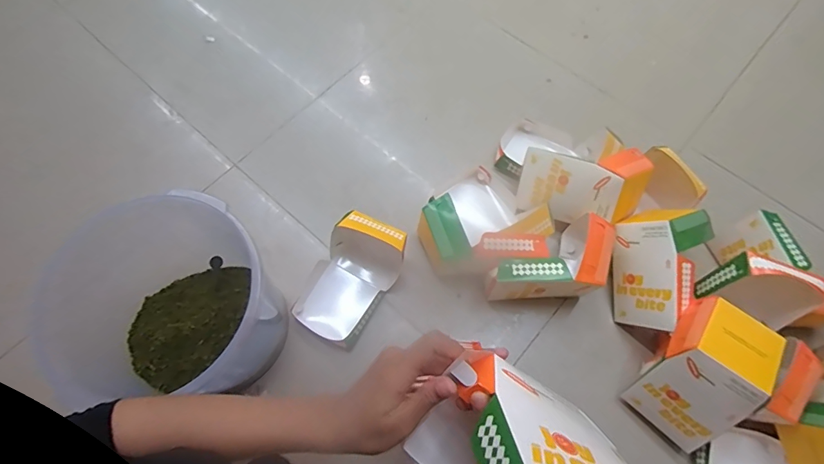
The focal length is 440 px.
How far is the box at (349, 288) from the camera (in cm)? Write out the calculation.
Opposite edges: (382, 222), (322, 338)
Actual size ≈ 20.3 cm
Size in the image = √((382 - 322)² + (338 - 222)²) = 131 px
Depth = focal length · actual size / size in the image = 440 · 20.3 / 131 = 68.2 cm
